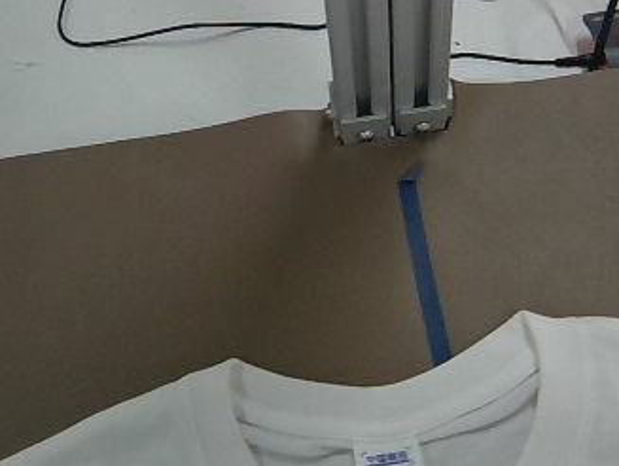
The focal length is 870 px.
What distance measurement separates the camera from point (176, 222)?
19.80 inches

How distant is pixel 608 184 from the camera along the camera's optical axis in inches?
19.26

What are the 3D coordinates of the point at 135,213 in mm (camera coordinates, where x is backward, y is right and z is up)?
(-508, -102, 11)

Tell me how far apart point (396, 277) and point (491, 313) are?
5.1 centimetres

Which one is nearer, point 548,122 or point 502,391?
point 502,391

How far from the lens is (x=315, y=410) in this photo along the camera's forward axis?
0.442 m

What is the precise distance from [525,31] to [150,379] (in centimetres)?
40.6

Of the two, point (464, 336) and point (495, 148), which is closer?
point (464, 336)

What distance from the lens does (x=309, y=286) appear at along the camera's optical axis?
0.476 m

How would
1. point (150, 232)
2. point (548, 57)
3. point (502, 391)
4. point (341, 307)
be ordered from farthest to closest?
point (548, 57)
point (150, 232)
point (341, 307)
point (502, 391)

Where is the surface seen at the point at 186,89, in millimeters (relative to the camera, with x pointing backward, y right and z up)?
(-682, -97, 113)

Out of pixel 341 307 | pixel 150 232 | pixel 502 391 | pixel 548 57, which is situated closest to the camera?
pixel 502 391

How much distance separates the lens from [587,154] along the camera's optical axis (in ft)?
1.640

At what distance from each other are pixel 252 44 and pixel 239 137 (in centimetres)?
19.8

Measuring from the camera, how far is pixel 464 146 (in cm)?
51.0

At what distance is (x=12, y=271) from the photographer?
496mm

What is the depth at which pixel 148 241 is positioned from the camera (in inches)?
19.62

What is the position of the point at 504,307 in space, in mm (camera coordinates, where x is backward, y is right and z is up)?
(-461, 99, -37)

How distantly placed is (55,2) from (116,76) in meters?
0.112

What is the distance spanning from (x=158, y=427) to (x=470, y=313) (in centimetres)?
16.8

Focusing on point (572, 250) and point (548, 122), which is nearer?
point (572, 250)

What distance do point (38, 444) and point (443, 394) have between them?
0.203 m

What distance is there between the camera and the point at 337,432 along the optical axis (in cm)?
43.5
